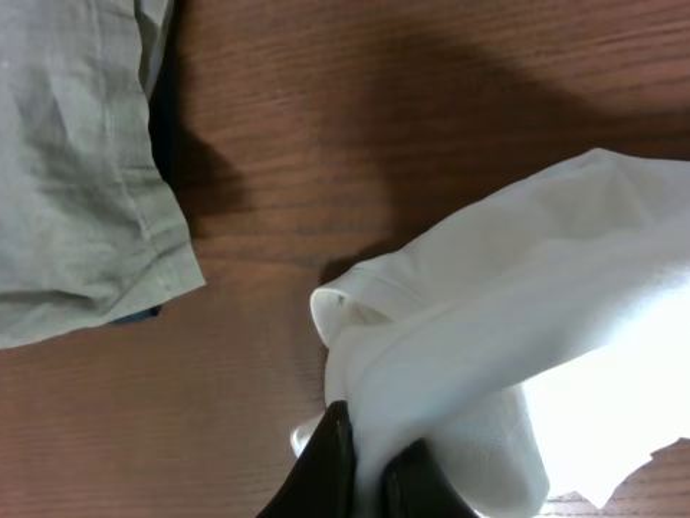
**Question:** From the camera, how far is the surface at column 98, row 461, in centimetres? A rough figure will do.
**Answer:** 31

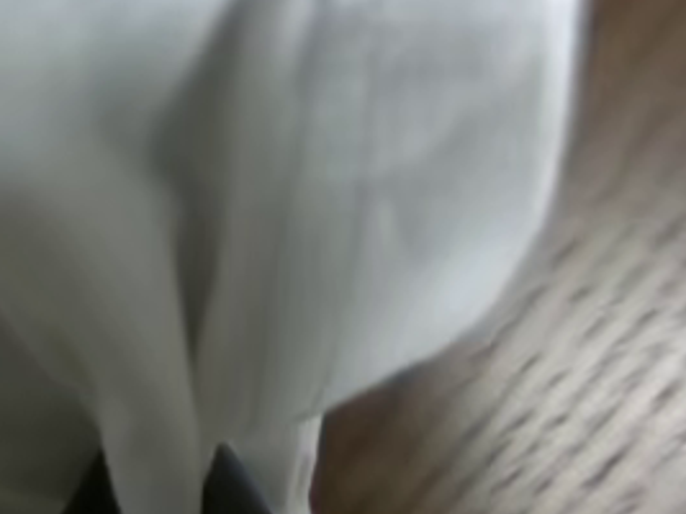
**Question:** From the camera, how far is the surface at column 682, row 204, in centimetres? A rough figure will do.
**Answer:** 10

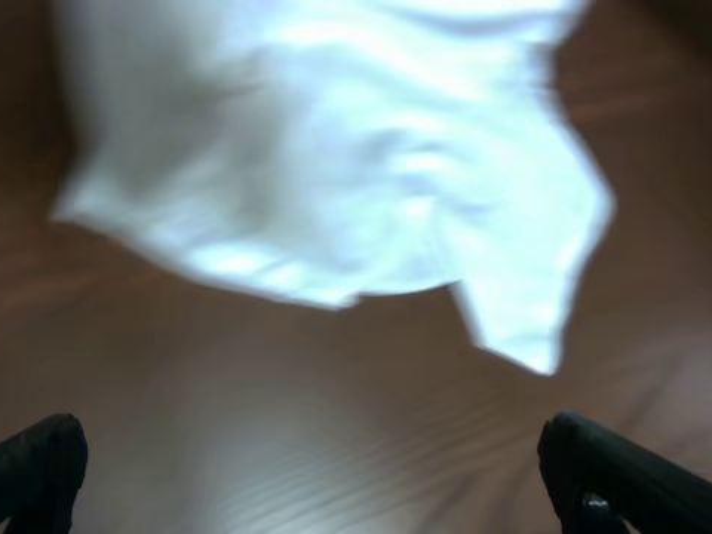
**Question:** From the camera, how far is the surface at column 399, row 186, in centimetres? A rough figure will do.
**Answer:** 30

